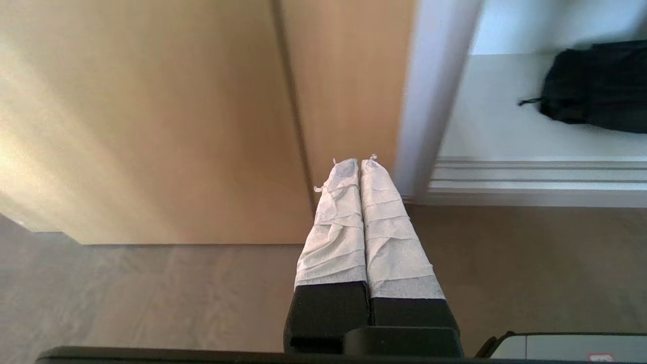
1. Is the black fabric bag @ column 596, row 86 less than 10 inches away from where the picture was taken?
Nope.
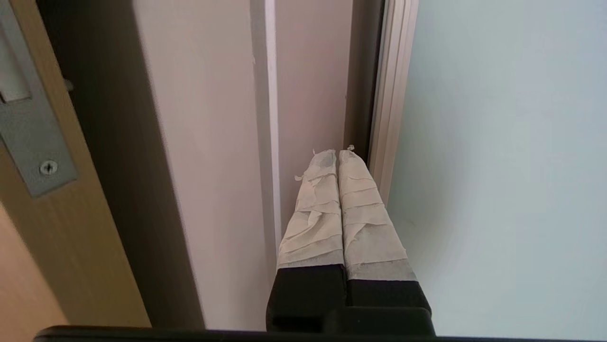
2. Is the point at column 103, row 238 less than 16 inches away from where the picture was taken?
Yep.
